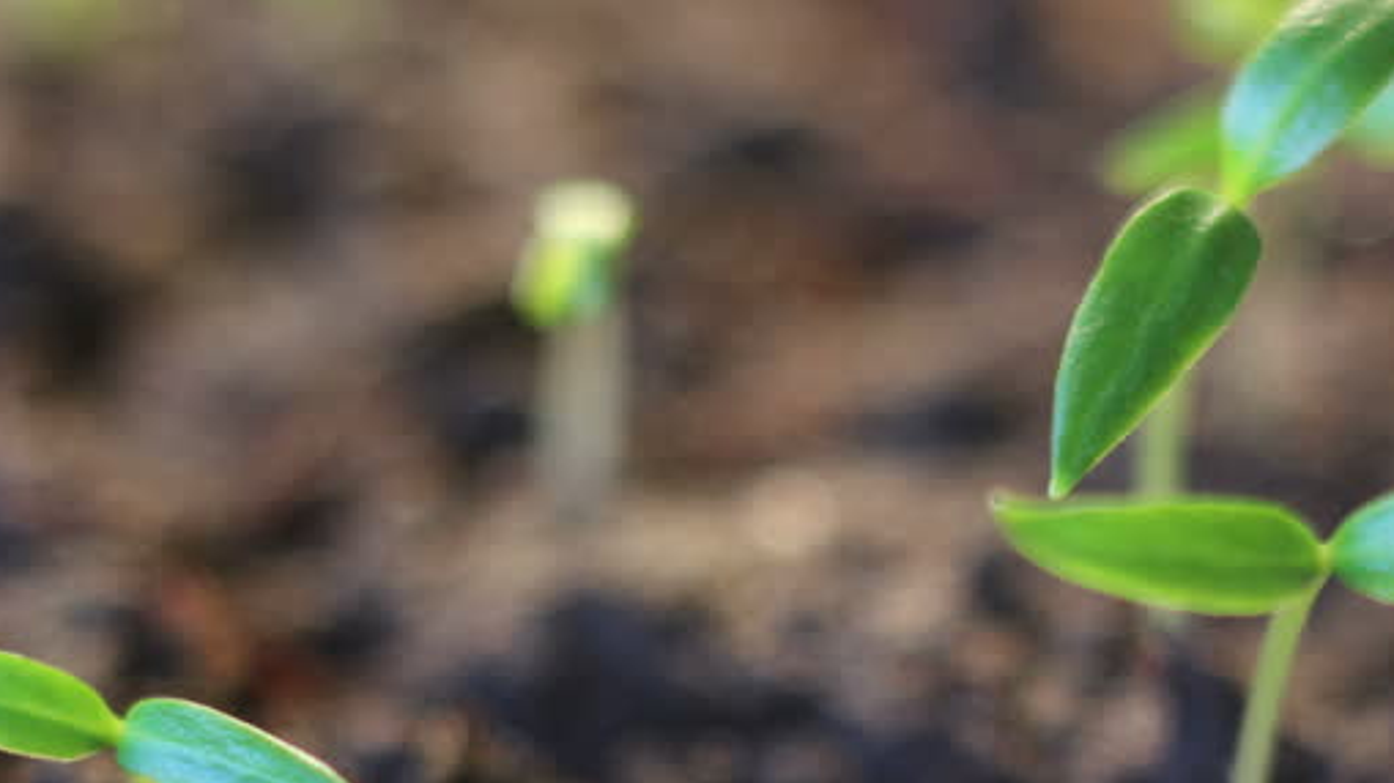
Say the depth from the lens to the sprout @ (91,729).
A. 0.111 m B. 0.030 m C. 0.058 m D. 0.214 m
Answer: A.
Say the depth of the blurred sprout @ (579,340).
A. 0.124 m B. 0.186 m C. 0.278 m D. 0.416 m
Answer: B.
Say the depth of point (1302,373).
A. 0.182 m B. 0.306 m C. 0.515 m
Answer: A.
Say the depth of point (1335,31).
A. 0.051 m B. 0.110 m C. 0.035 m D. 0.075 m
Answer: B.
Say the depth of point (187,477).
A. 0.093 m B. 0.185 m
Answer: B.
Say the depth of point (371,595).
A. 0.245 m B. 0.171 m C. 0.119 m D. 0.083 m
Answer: B.
